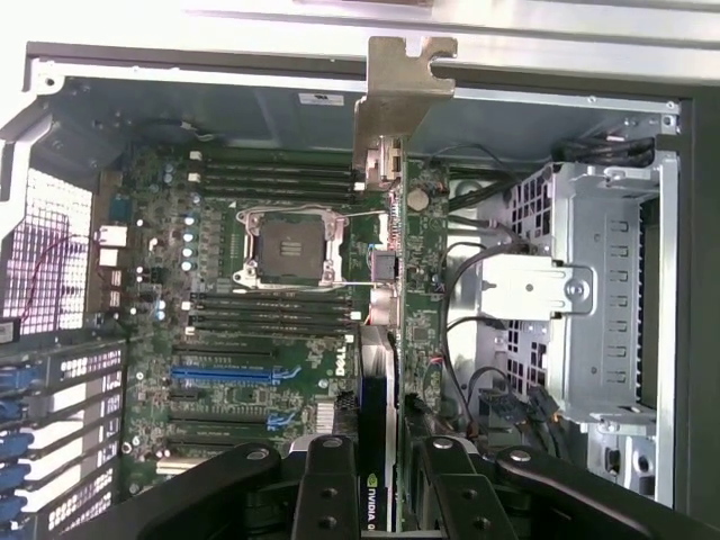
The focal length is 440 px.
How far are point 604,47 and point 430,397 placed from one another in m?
0.386

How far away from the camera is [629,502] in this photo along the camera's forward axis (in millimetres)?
81

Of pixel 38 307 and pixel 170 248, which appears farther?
pixel 170 248

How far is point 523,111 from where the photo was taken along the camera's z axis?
0.286m

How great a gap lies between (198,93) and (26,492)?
28.2cm

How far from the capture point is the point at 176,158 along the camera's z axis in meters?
0.406

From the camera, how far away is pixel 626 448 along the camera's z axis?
0.306m

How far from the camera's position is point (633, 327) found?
33.2cm

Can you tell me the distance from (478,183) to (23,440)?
0.412m

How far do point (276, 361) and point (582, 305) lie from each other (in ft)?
0.847

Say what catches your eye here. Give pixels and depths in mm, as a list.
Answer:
- green motherboard (271, 339): 400 mm
- gpu (383, 339): 150 mm
- drive cage (585, 305): 331 mm

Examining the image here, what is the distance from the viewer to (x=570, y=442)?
0.322m

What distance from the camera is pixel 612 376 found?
1.083ft

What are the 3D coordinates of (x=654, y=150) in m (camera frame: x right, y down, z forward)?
(0.189, -0.080, 0.281)

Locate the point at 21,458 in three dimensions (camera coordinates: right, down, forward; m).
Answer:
(-0.217, 0.118, 0.282)

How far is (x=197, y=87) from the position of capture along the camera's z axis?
0.888ft

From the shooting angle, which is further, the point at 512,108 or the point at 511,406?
the point at 511,406

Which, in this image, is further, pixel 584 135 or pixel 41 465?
pixel 584 135
